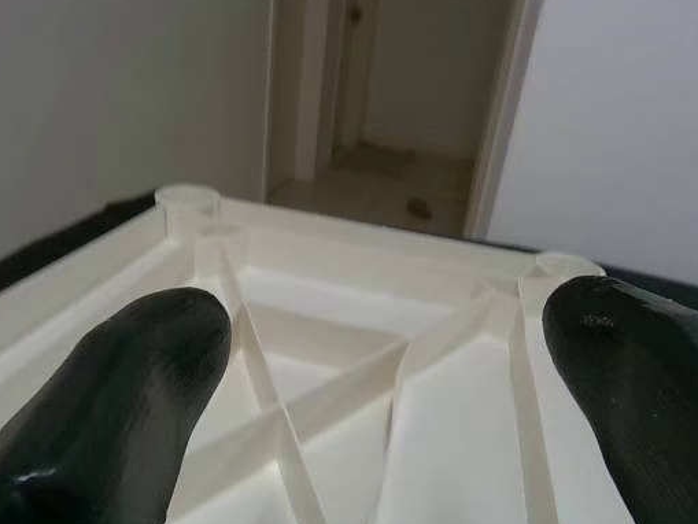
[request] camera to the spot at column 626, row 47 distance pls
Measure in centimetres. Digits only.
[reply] 43.9
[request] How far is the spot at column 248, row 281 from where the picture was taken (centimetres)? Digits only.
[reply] 37.8
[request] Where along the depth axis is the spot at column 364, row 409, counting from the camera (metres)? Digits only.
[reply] 0.284
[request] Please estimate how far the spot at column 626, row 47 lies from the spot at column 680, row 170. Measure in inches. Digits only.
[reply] 4.3
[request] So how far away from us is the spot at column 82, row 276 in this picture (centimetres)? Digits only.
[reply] 34.3
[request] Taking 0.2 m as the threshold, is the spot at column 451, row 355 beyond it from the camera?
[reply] yes
